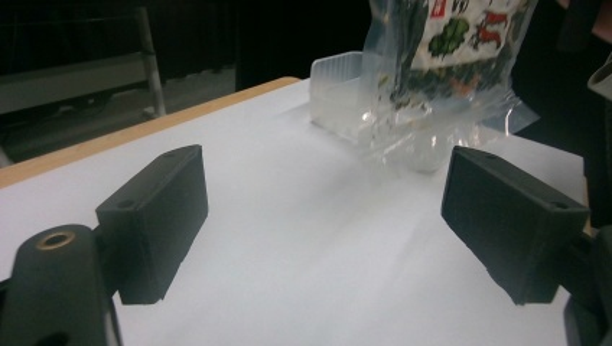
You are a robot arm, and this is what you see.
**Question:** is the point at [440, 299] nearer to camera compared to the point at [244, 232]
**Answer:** yes

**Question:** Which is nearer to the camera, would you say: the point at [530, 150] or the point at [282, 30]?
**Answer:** point at [530, 150]

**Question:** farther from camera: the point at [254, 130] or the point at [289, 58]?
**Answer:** point at [289, 58]

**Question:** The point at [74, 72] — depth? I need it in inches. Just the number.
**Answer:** 55.2

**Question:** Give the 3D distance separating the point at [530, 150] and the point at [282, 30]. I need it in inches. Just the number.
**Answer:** 41.7

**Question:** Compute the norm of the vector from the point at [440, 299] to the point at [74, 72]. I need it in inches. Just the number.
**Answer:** 67.8

